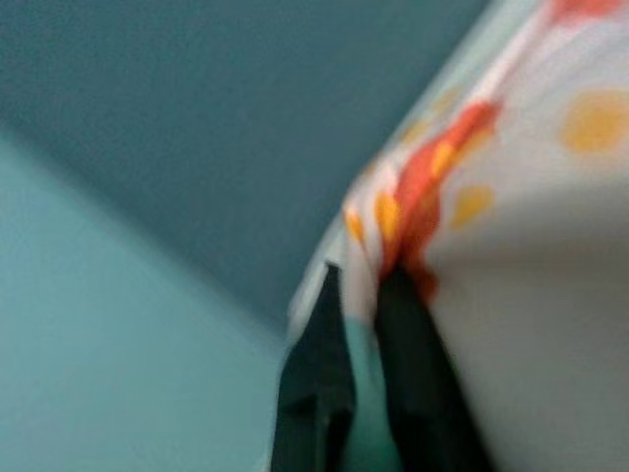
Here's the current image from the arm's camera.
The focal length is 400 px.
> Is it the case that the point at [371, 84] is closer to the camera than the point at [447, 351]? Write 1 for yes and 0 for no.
0
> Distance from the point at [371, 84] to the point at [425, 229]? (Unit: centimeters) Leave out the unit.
21.3
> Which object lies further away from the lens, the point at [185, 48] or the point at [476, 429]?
point at [185, 48]
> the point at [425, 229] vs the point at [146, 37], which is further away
point at [146, 37]
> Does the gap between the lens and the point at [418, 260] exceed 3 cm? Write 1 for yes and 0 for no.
1
